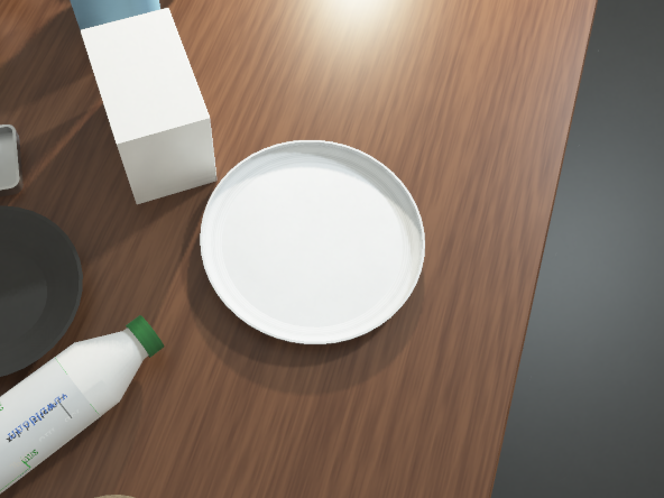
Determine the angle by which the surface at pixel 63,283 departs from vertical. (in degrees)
57 deg
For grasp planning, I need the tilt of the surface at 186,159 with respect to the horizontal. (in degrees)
90 deg
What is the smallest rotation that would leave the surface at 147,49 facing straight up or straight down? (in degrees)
0 deg
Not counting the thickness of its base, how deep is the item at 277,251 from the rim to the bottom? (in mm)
10 mm
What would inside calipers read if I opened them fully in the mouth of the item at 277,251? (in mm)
179 mm
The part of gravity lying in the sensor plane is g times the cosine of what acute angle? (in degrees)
65 deg
